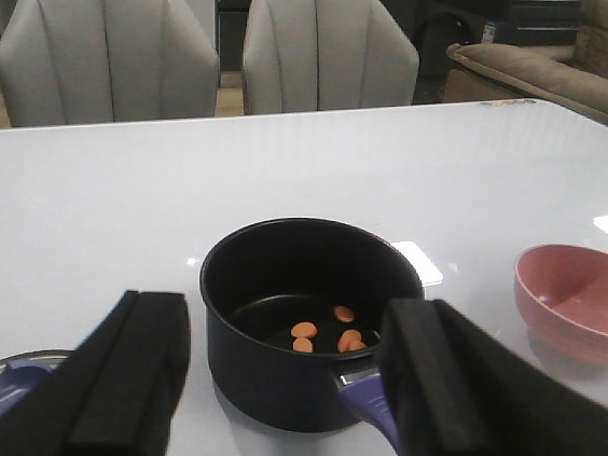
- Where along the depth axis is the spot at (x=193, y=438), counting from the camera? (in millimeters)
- 382 millimeters
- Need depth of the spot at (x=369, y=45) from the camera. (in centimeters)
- 136 centimeters
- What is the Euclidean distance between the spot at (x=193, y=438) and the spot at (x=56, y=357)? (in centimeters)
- 13 centimeters
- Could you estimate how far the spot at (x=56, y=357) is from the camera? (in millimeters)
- 425 millimeters
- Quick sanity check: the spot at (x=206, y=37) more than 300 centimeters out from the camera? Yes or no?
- no
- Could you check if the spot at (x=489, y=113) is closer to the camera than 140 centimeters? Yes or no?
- yes
